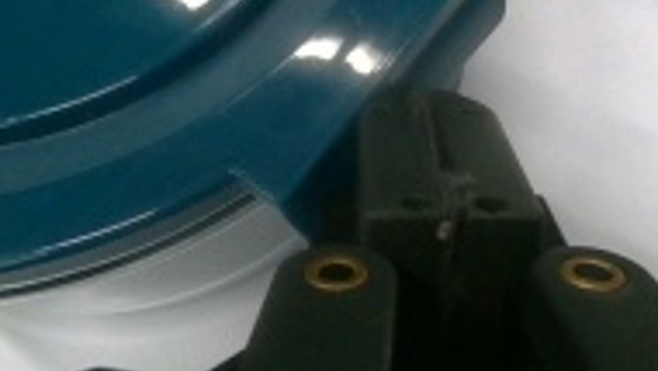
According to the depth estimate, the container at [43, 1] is 99 millimetres from the camera.
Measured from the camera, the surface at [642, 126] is 163 millimetres away.
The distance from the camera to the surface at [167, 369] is 149 millimetres.
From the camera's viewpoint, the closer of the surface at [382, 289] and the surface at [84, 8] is the surface at [382, 289].
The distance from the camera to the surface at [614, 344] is 62 millimetres.
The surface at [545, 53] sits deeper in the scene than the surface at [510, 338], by 96 millimetres.
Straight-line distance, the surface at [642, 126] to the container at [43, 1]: 125 millimetres.
